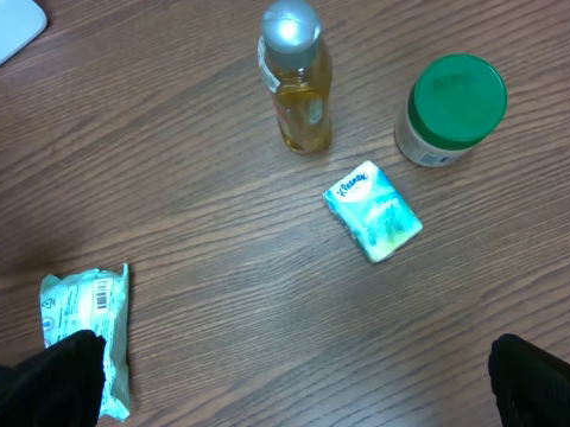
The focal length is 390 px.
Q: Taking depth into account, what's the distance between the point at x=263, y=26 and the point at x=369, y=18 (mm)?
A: 208
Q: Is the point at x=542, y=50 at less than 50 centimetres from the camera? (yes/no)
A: Yes.
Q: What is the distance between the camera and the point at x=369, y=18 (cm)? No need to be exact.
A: 36
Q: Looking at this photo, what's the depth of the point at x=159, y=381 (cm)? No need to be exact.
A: 35
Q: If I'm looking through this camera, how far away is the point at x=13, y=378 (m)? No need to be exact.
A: 0.07
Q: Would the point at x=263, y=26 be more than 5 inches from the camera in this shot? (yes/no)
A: Yes.
